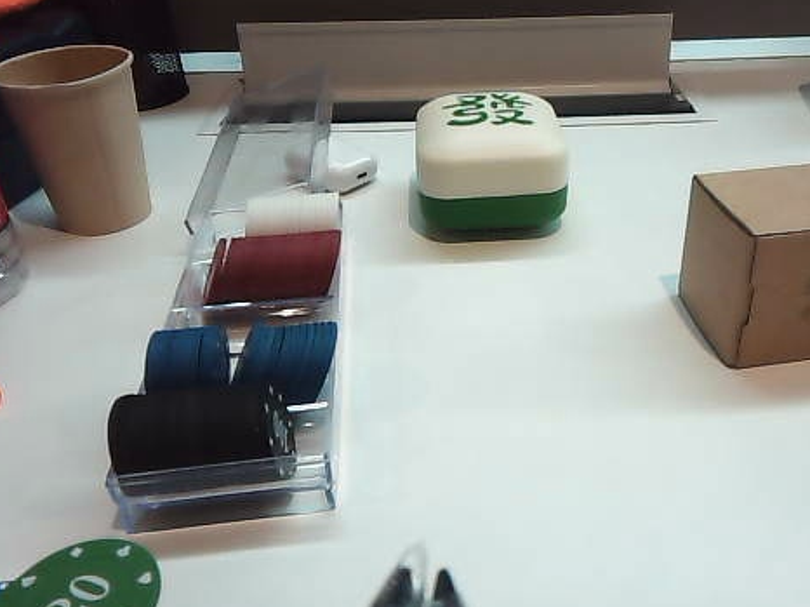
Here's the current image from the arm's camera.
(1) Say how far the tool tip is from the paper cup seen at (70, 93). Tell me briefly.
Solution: The gap from the gripper tips to the paper cup seen at (70, 93) is around 41.4cm.
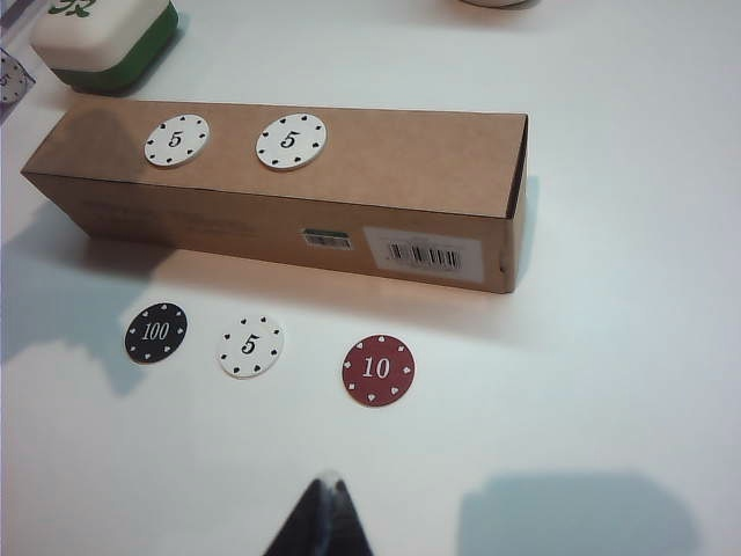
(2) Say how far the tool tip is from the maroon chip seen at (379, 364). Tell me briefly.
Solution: The gap from the gripper tips to the maroon chip seen at (379, 364) is around 18.1cm.
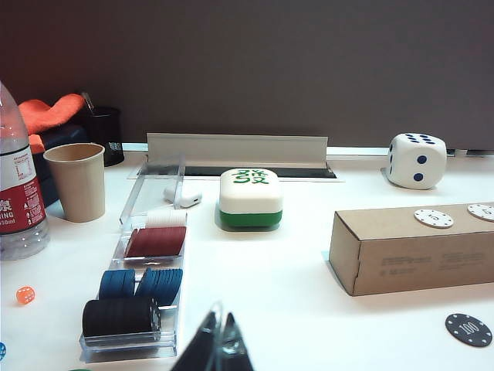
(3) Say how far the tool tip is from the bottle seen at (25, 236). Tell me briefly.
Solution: The gap from the gripper tips to the bottle seen at (25, 236) is around 39.6cm.
